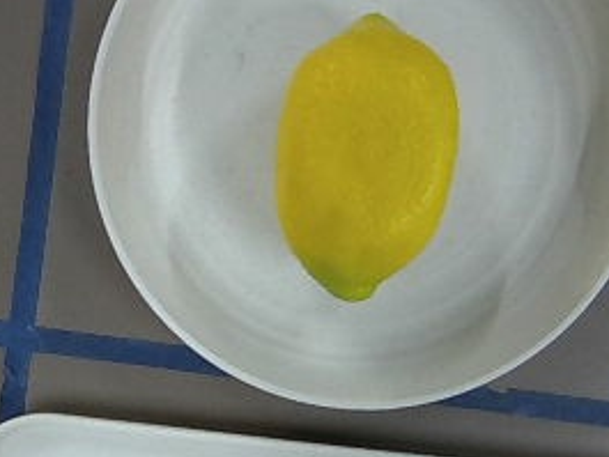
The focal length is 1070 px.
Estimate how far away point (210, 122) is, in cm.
39.1
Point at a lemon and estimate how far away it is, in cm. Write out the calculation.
Position in the image: (368, 125)
Opposite edges: (341, 297), (388, 18)
Size in pixels = √((388 − 341)² + (297 − 18)²) = 283 px
Actual size ≈ 9.2 cm
Depth = focal length × actual size / size in pixels = 1070 × 9.2 / 283 = 34.8 cm
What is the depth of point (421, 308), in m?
0.398
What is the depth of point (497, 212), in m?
0.396
